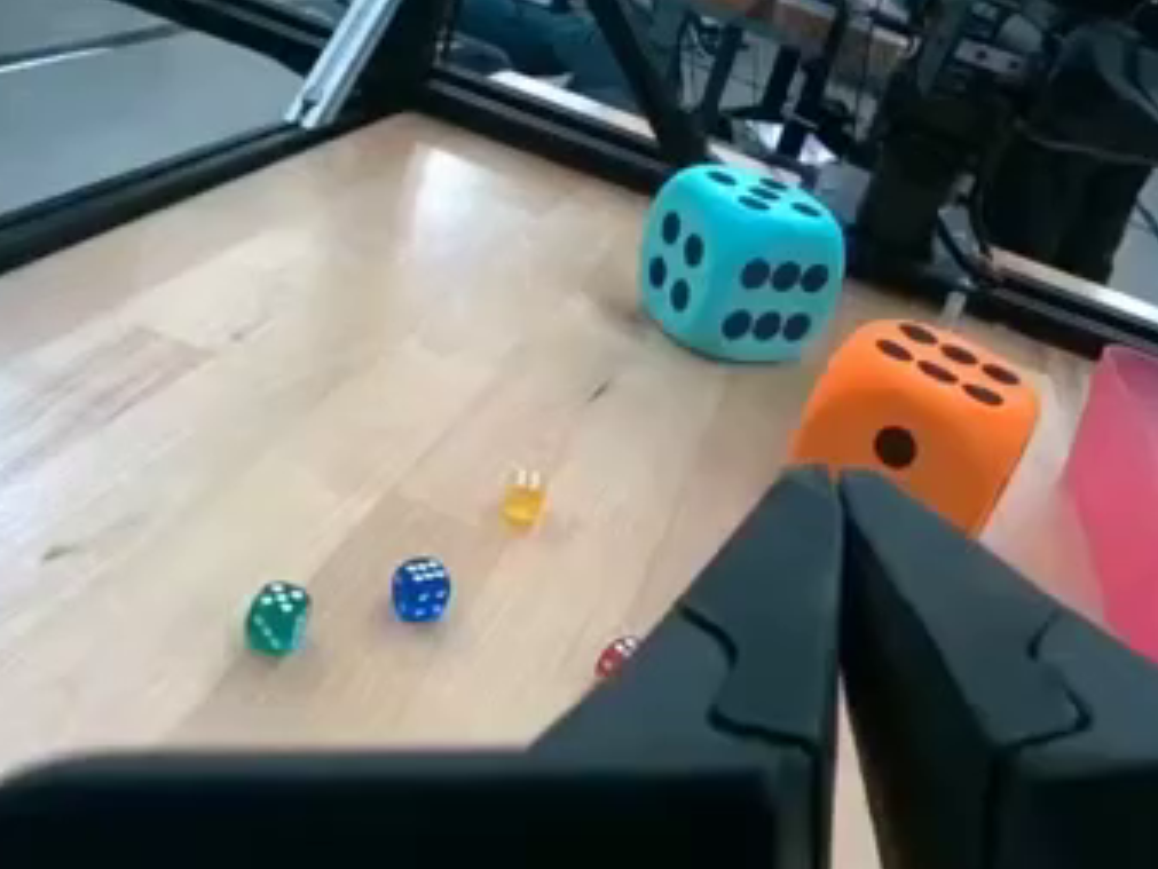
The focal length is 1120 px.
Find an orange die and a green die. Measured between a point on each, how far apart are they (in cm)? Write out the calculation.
Orange die: pixel (919, 417), depth ≈ 42.3 cm
Green die: pixel (276, 623), depth ≈ 31.1 cm
Gap across the image ≈ 20.3 cm
Depth gap = 42.3 − 31.1 = 11.2 cm
Total distance = √(gap across the image² + depth gap²) = √(20.3² + 11.2²) = 23.2 cm
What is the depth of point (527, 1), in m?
2.135
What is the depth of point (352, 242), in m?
0.562
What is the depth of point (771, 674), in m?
0.065
